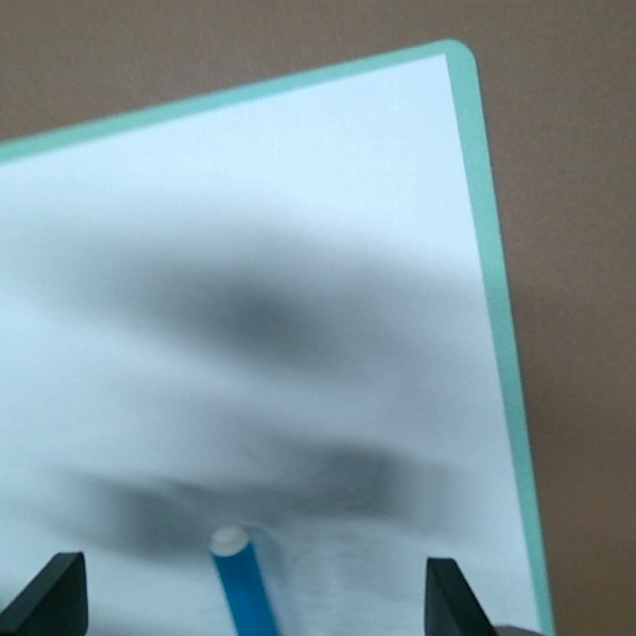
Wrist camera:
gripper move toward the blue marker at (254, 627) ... 0.6 cm to the left, 4.7 cm down, 4.8 cm forward.
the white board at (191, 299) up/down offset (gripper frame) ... 7.6 cm up.
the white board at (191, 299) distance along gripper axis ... 5.1 cm.
